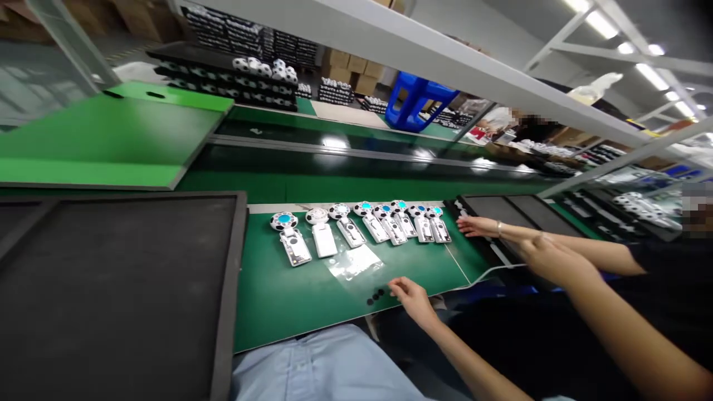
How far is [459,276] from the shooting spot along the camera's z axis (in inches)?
20.31

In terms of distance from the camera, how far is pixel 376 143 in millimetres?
1267

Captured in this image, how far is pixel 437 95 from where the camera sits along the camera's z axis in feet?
3.431

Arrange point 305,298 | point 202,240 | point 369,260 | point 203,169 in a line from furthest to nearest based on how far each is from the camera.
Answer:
point 203,169 > point 369,260 > point 305,298 > point 202,240

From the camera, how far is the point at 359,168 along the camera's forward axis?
1.329 meters

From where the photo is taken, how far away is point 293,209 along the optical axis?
511 millimetres

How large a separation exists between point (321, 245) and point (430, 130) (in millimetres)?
1682

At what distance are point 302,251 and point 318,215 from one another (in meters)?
0.123

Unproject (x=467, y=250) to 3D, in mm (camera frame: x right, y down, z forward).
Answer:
(371, 249, 612)

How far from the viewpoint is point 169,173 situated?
0.469 metres

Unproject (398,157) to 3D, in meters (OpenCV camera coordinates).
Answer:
(0.255, -0.377, 1.231)

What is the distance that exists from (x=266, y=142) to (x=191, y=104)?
0.986ft

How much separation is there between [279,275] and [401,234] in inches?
13.54

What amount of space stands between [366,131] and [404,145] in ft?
1.076

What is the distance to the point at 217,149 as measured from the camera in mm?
632

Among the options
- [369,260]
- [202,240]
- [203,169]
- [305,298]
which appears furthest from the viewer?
[203,169]

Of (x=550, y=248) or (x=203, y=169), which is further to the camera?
(x=203, y=169)

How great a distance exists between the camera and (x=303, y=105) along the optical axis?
102.7 cm

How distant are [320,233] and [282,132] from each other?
1098 millimetres

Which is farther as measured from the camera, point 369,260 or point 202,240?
point 369,260

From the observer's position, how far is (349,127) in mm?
1056

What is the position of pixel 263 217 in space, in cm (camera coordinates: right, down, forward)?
(-27.0, 7.1, 47.5)
